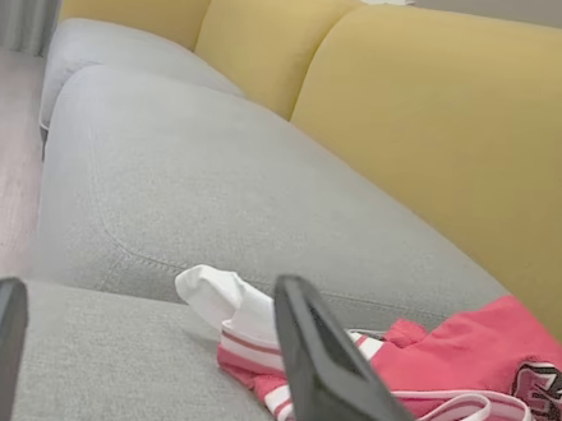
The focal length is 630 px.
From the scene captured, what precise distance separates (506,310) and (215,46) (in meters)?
2.136

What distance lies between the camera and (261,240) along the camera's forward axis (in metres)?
0.671

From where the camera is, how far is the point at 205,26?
8.715ft

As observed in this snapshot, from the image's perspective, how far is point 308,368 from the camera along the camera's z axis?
8.8cm

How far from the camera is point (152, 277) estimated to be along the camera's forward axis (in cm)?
58.0

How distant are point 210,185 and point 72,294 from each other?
37.9 cm

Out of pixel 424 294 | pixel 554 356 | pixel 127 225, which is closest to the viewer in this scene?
pixel 554 356

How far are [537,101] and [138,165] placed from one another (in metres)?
0.573

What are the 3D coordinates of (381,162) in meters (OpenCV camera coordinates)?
(0.186, -0.090, 1.278)

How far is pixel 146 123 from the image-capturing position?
972 millimetres

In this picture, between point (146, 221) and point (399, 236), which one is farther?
point (399, 236)

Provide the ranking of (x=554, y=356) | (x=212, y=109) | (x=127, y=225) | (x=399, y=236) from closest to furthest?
(x=554, y=356) < (x=127, y=225) < (x=399, y=236) < (x=212, y=109)

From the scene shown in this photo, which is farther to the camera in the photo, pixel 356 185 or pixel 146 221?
pixel 356 185

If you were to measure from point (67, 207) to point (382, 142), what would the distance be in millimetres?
734

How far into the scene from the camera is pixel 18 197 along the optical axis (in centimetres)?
142.4

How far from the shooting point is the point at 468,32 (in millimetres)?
1212

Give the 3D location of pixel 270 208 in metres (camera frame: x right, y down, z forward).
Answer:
(-0.014, -0.002, 0.748)

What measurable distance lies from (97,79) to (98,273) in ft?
2.659

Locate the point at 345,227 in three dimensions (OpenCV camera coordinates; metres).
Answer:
(0.073, 0.022, 0.775)

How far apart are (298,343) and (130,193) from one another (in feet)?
2.017

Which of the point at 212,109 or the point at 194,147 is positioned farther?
the point at 212,109

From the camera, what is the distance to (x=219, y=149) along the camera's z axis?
91.9 centimetres

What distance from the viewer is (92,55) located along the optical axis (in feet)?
5.326
